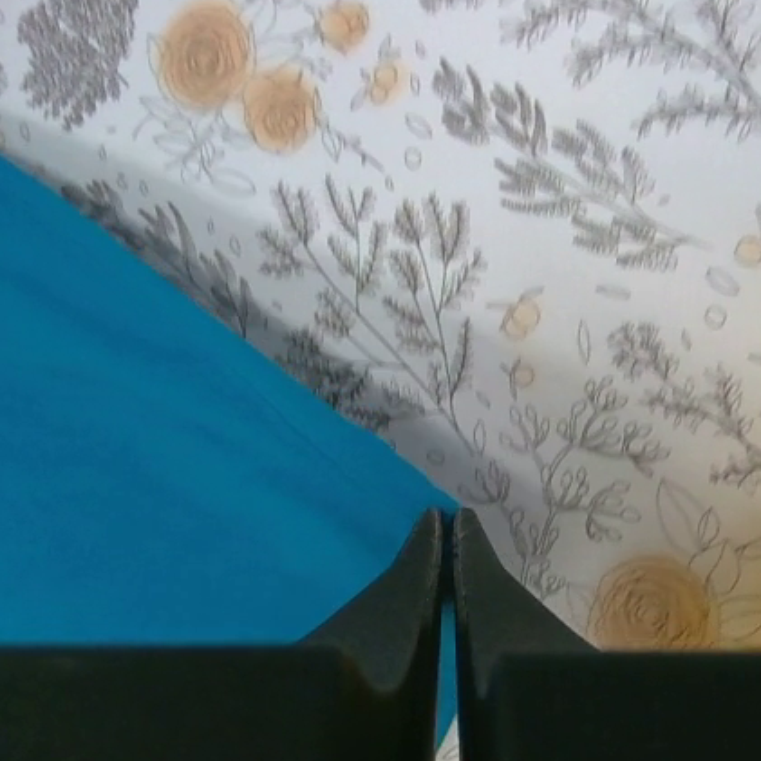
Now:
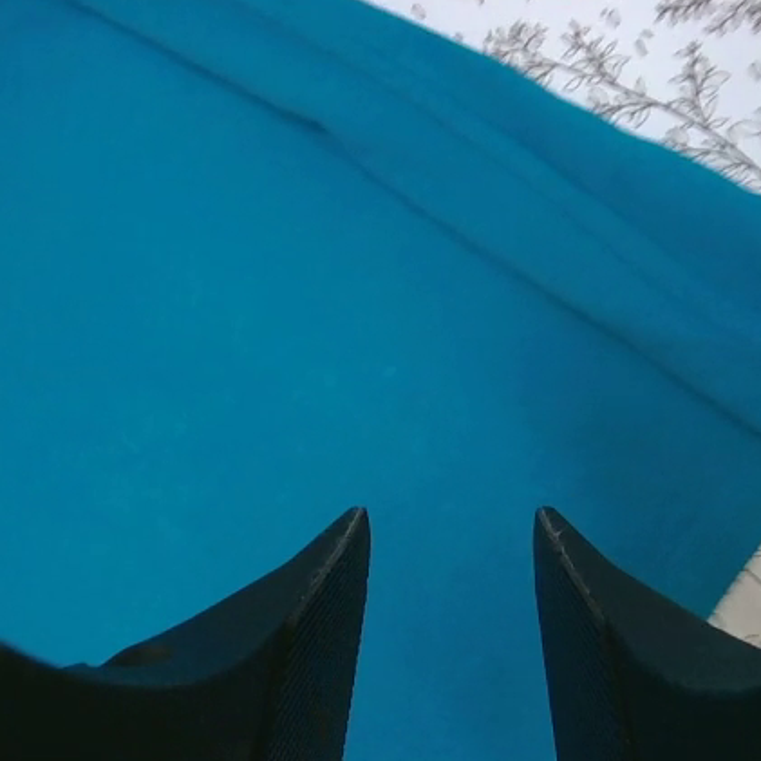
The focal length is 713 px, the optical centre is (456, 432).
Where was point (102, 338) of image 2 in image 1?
out of view
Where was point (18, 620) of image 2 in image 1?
out of view
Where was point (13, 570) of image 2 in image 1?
out of view
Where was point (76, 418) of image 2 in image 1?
out of view
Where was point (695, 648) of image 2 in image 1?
on the gripper
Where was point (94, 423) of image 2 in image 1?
out of view
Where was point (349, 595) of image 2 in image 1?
on the gripper
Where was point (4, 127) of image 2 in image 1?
out of view
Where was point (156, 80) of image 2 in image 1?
out of view
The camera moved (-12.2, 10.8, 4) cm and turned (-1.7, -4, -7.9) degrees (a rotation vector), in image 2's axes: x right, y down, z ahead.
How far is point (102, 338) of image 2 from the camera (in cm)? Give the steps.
Match in image 1: out of view, so can't triangulate
Depth by eye ~ 29.8 cm
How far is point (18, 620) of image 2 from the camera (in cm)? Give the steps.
Match in image 1: out of view, so can't triangulate
Depth by eye ~ 31.2 cm
